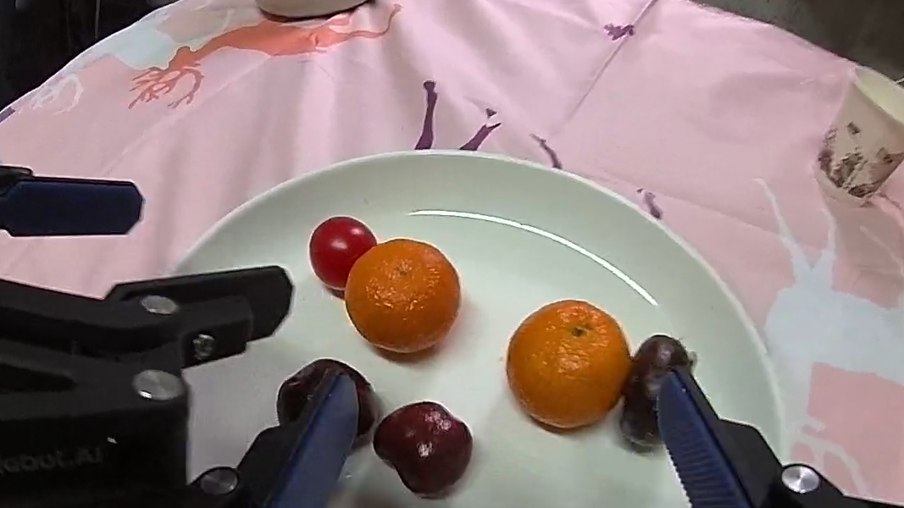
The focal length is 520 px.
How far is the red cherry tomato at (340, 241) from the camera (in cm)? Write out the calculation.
Actual size ≈ 3.0 cm
Edge pixels: (317, 276), (357, 219)
Size in pixels = sqrt((357 - 317)^2 + (276 - 219)^2) = 70 px
Depth = focal length * actual size / size in pixels = 520 * 3.0 / 70 = 22.3 cm
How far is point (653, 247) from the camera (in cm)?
23.3
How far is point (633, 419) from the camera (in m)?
0.173
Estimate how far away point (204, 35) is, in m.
0.409
